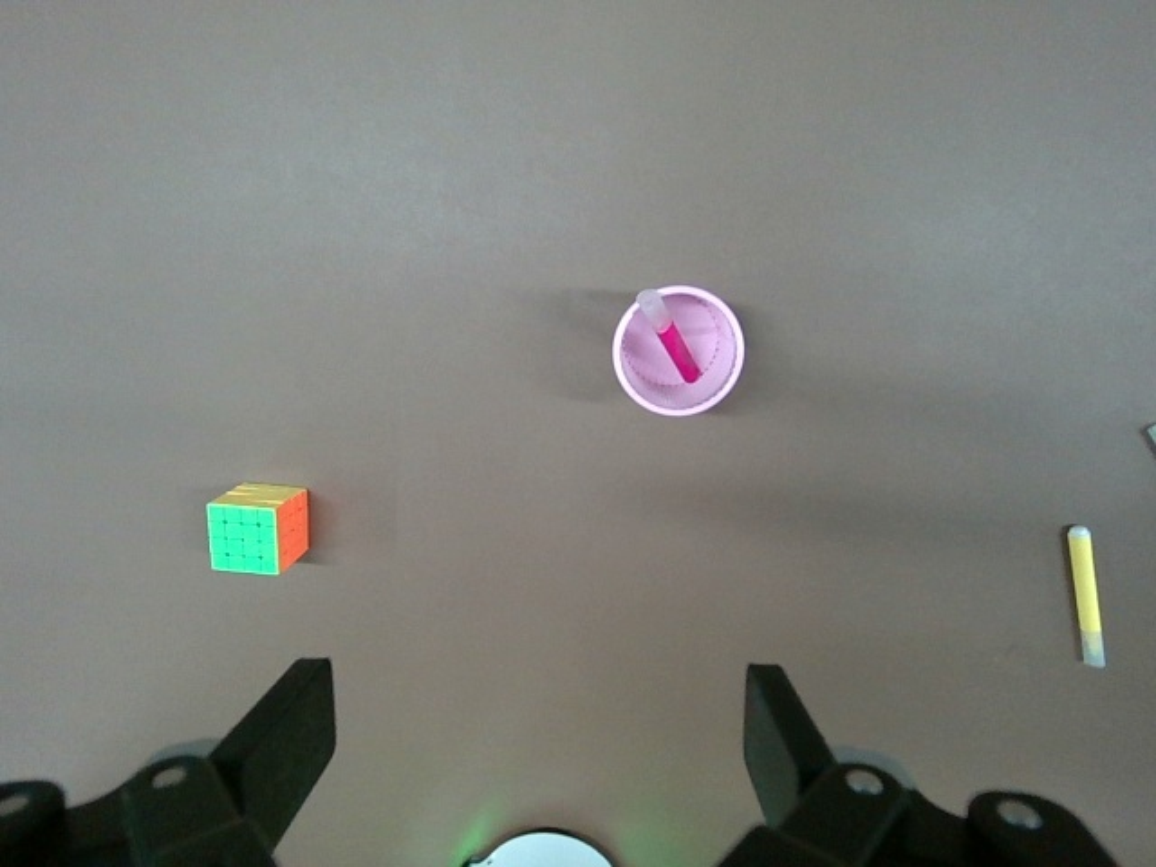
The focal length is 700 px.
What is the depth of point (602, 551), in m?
0.619
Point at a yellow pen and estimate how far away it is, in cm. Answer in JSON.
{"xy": [1081, 595], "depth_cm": 59.6}
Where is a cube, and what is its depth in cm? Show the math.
Pixel: (259, 530)
Edge pixels: (208, 529), (309, 529)
Span in pixels = 309 - 208 = 101 px
Actual span ≈ 8.1 cm
Depth = focal length · actual span / span in pixels = 700 · 8.1 / 101 = 56.1 cm
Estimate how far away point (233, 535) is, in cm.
57.2
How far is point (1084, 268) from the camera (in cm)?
54.2
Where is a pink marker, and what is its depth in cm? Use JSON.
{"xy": [669, 342], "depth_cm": 50.2}
